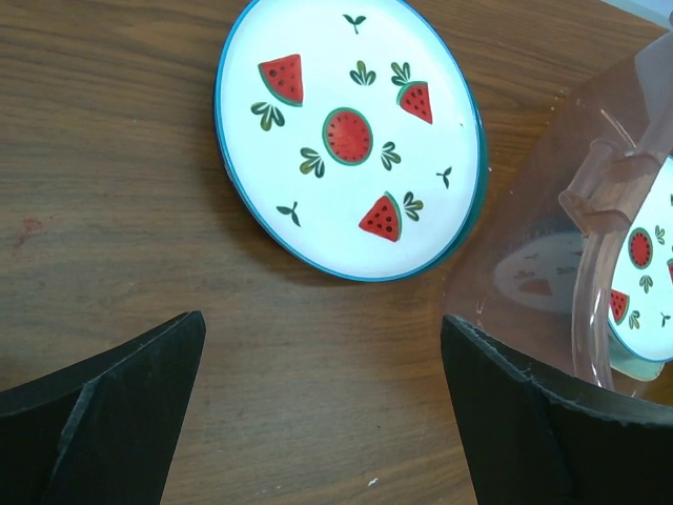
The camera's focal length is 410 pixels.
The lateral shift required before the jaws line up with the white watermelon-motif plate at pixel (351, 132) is 1.5 cm right.
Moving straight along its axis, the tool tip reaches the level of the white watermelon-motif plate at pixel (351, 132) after 17.1 cm.
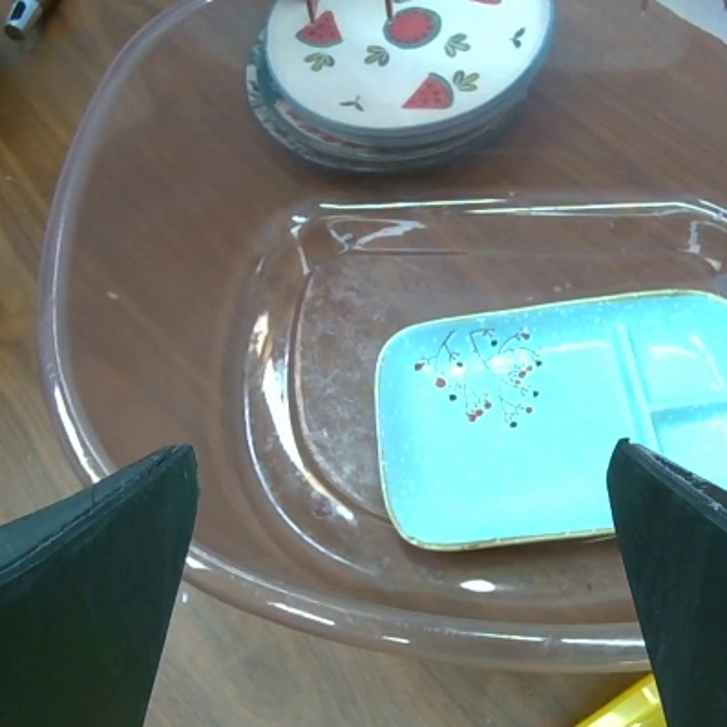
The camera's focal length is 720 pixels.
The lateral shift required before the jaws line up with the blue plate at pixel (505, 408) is 5.7 cm right.
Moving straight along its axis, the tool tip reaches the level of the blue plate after 16.7 cm.
